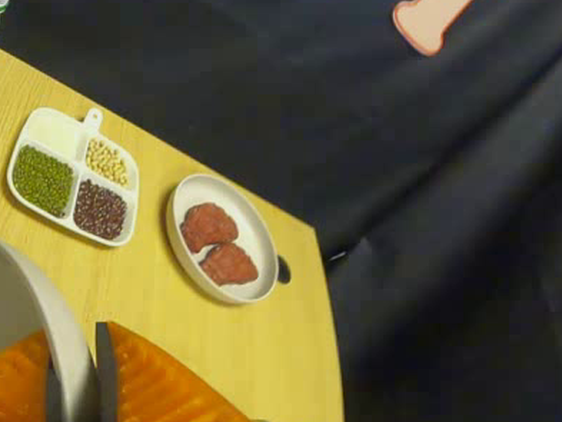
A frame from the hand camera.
Need depth of the spot at pixel 325,168 from the camera. 1.051 metres
Compute the depth of the spot at pixel 180,163 in camera coordinates. 0.656 metres
Tell me the distance from the camera to the spot at pixel 356,381. 1.118 metres
what is distance of the spot at pixel 169,80 to the camera 0.733 metres
For this image, is the camera closer to the spot at pixel 412,289 or not, when compared with the spot at pixel 146,358? nope
What depth does the camera see the spot at pixel 70,302 at? 0.390 metres
Distance between the spot at pixel 412,289 and the spot at pixel 146,358 please 1.050 metres
